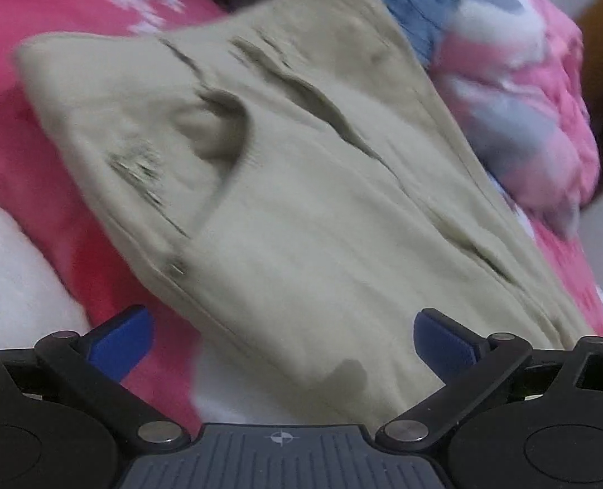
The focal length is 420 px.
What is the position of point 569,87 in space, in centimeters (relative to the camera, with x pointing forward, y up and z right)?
(97.7, 44.1, 79.2)

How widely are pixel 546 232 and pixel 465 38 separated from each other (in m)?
0.436

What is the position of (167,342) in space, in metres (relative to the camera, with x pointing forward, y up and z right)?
(0.166, -0.042, -0.056)

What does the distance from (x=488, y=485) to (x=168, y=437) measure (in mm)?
50

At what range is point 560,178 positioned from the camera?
65.4cm

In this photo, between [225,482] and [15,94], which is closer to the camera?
[225,482]

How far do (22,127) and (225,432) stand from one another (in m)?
0.161

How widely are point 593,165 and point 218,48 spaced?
1.284 meters

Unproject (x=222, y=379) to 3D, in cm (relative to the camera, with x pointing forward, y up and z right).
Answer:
(17.4, -5.9, -3.4)

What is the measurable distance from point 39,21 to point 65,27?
0.70 inches

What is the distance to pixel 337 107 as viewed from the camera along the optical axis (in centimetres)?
30.3

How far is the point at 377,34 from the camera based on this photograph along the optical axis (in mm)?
394

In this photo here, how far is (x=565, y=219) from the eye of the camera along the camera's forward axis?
2.551 feet

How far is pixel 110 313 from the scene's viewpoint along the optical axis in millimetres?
155

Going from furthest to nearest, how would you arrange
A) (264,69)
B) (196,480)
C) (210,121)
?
(264,69) > (210,121) > (196,480)

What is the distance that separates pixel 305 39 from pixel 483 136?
0.427 metres

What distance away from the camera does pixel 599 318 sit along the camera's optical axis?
0.724m

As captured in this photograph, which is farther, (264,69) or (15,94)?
(264,69)

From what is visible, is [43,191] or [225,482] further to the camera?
[43,191]

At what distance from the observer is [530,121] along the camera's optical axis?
643mm

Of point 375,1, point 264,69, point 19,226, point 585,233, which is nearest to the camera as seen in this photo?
point 19,226

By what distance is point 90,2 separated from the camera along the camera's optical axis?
224 mm

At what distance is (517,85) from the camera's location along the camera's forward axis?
2.288 ft
